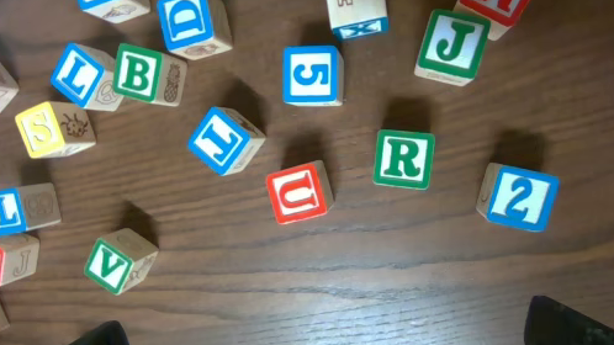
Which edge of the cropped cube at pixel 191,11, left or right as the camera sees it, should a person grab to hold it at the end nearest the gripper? Right
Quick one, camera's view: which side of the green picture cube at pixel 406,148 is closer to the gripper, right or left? Left
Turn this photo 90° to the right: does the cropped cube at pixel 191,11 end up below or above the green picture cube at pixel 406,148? Above
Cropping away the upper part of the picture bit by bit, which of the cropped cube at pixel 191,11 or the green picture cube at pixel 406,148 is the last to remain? The green picture cube
